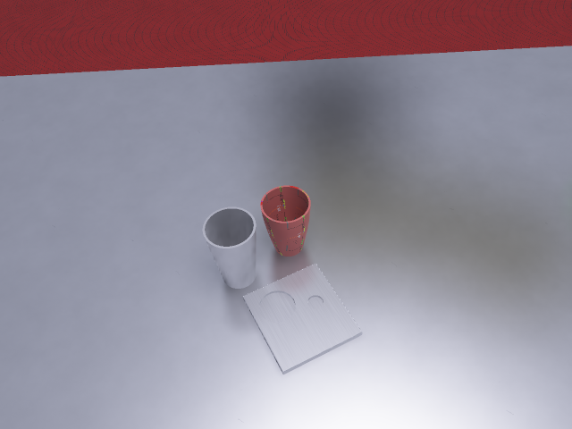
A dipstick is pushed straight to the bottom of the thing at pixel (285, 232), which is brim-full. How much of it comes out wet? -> 0.092 m
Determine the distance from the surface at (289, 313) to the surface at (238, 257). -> 0.110 m
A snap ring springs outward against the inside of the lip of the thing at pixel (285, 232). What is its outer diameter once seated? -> 0.065 m
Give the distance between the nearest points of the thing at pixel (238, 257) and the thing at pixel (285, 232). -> 0.021 m
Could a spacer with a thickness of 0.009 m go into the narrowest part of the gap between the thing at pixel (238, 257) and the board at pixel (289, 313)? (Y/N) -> Y
